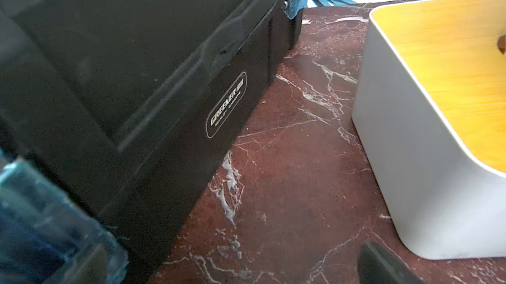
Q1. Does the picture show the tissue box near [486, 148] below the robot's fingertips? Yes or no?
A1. No.

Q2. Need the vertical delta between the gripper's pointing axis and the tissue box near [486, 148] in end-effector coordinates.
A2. Nudge it 2.6 cm up.

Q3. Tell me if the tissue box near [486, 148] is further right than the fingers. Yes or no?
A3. Yes.

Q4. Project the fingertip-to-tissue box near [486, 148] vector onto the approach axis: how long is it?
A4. 2.4 cm forward.

